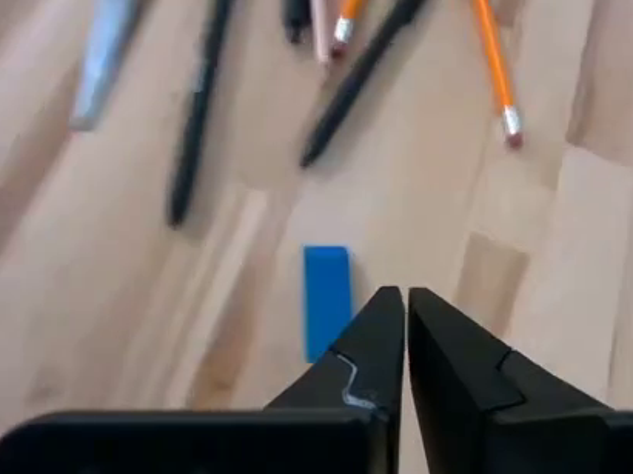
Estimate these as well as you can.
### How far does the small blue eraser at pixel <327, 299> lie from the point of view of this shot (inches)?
Around 8.6 inches

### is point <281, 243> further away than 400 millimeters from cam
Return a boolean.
False

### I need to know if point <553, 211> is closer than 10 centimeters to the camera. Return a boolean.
False

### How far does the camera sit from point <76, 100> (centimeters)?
Around 23.2 centimeters

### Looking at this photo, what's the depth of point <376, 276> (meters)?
Around 0.228 meters

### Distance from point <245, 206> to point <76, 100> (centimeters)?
Around 8.9 centimeters

